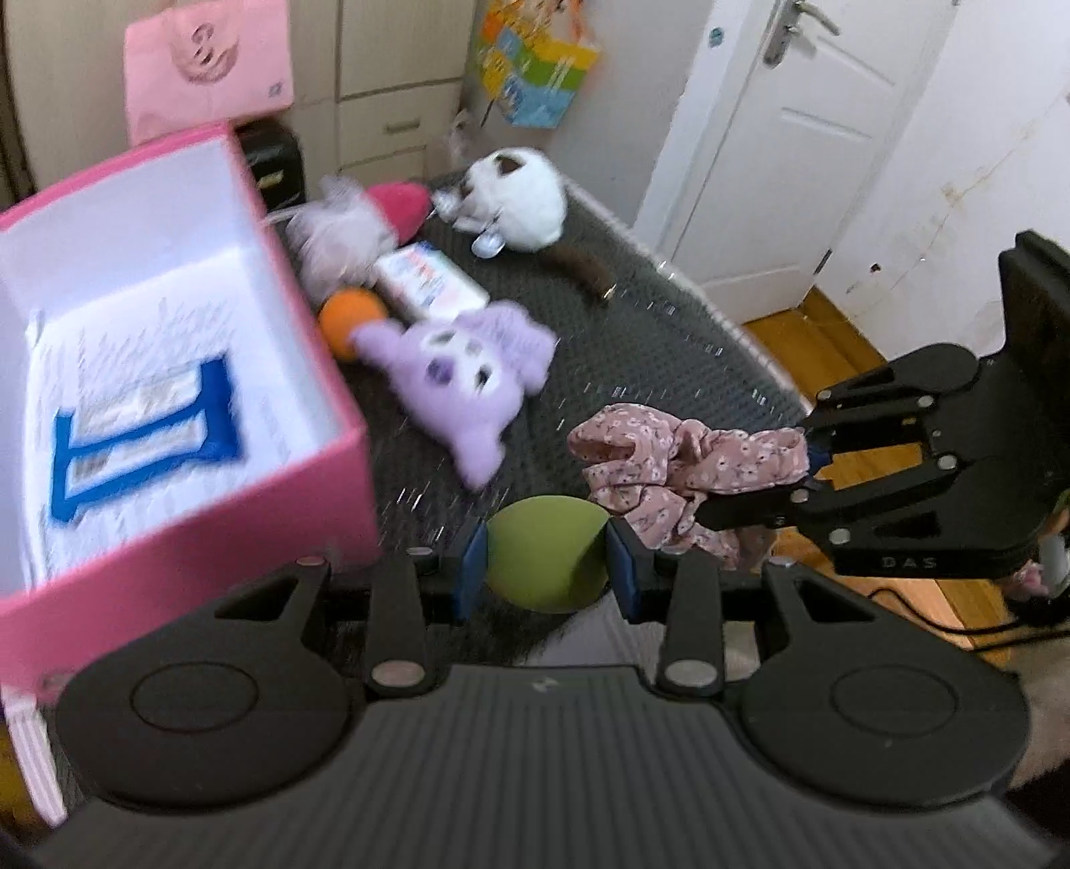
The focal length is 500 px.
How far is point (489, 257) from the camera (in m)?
0.366
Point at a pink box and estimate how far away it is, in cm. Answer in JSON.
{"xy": [201, 549], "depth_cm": 12.0}
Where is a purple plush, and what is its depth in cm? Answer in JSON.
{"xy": [462, 375], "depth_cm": 25.6}
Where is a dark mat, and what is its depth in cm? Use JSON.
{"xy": [669, 348], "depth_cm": 35.4}
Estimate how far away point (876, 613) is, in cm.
6.7
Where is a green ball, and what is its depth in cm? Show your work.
Location: (546, 562)
Opposite edges: (546, 614), (547, 495)
Span in the image = √((547 − 546)² + (614 − 495)²) = 119 px
True span ≈ 3.8 cm
Depth = focal length × true span / span in the image = 500 × 3.8 / 119 = 16.0 cm
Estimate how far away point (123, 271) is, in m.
0.262
